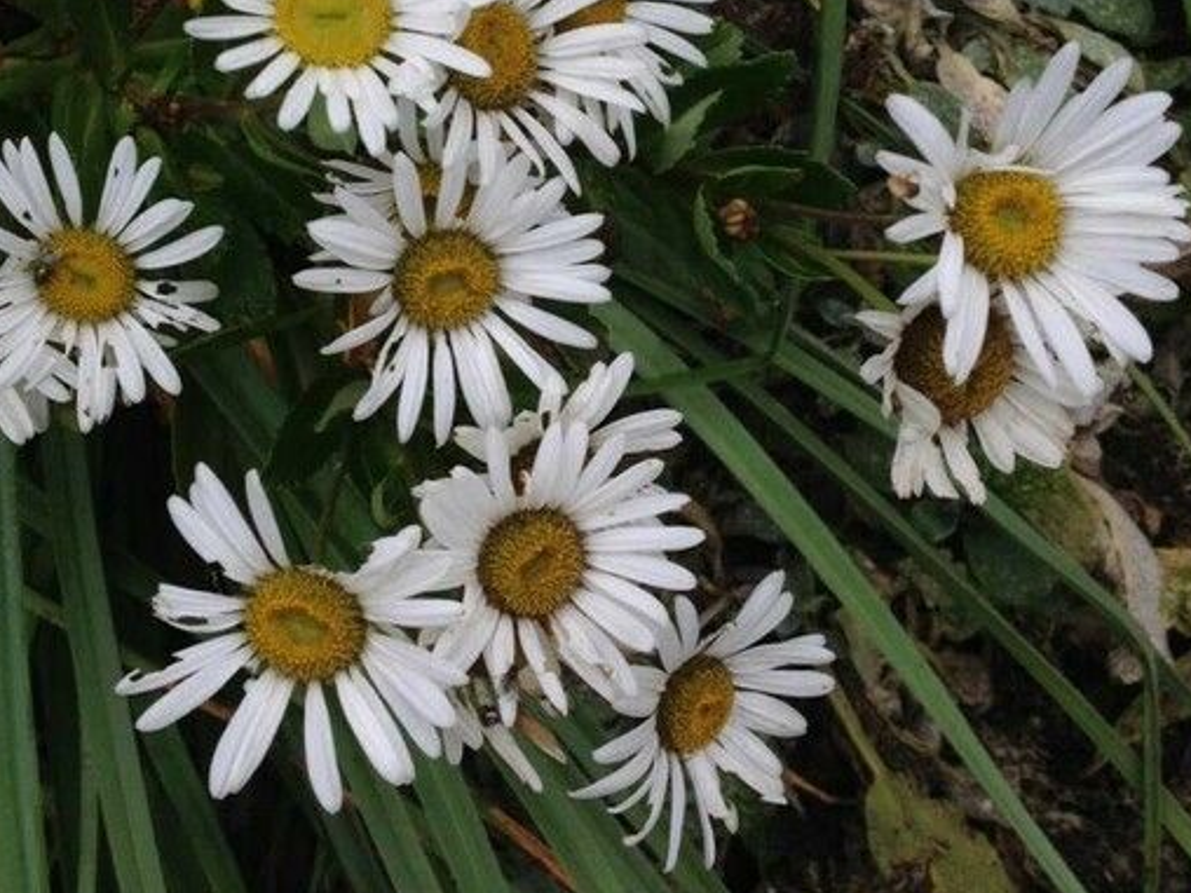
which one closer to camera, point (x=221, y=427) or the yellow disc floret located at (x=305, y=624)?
The yellow disc floret located at (x=305, y=624) is closest.
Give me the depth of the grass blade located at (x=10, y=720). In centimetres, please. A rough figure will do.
Roughly 47 cm.
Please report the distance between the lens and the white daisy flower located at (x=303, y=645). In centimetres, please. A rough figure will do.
The white daisy flower located at (x=303, y=645) sits about 44 cm away.
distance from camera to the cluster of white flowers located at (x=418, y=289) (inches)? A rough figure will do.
Estimated at 17 in.
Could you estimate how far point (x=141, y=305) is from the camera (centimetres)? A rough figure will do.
Roughly 45 cm.
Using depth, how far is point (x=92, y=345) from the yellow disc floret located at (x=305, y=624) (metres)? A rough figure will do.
Looks like 0.06 m.
